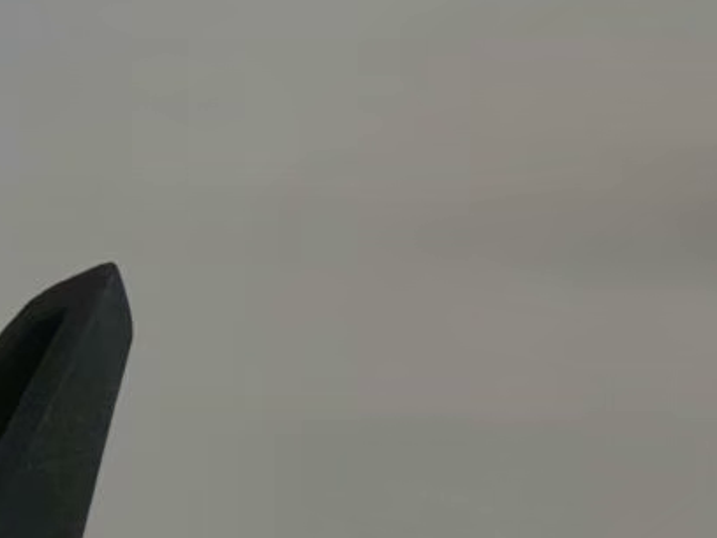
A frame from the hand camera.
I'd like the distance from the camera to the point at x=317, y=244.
30.6 centimetres or so.

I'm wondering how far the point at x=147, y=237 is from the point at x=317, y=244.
About 4.6 centimetres apart.

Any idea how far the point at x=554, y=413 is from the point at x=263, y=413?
Around 6.5 centimetres.

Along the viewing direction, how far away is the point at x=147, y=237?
31.4 centimetres from the camera.

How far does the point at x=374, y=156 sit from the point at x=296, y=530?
I'd say 14.0 centimetres.

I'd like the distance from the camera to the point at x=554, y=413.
Approximately 25.0 centimetres.

